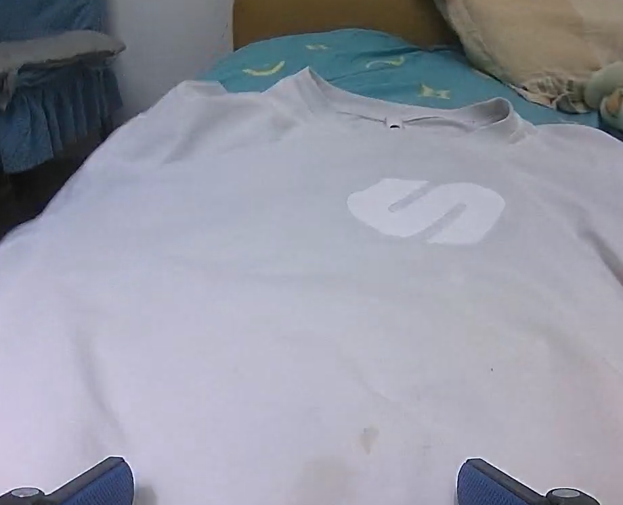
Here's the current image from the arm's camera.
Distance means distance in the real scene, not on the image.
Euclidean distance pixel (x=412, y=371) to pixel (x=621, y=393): 9.9 centimetres
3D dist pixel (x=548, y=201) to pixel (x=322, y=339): 22.3 centimetres
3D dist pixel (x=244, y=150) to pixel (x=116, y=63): 98.0 centimetres
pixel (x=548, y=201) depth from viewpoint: 33.9 centimetres
